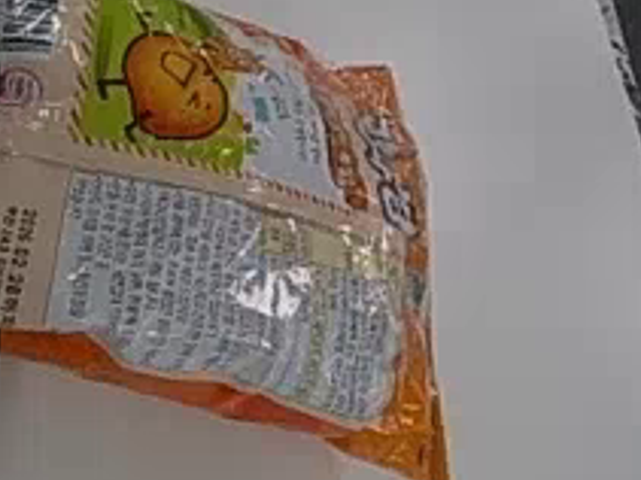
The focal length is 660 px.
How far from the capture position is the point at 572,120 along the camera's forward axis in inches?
17.11

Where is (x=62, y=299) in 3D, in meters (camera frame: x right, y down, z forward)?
(-0.064, 0.015, 0.158)

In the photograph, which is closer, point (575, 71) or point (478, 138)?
point (478, 138)

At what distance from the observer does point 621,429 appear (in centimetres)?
35.0

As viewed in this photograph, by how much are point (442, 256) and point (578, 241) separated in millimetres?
106

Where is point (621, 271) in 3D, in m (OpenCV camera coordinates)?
(0.166, 0.017, 0.401)

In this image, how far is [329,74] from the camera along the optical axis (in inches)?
10.12

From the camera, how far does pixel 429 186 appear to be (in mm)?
340

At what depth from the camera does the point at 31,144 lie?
164mm

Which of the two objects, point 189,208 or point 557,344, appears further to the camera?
point 557,344

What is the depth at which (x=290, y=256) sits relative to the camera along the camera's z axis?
0.200 m

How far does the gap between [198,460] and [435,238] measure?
16.1 cm

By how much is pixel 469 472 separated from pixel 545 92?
0.247 metres

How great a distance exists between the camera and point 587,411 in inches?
13.48

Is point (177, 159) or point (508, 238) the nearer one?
point (177, 159)

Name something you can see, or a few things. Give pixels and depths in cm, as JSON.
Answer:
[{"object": "bag", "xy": [171, 238], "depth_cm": 17.7}]

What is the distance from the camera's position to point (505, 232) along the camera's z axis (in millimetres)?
359

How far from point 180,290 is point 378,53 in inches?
8.88
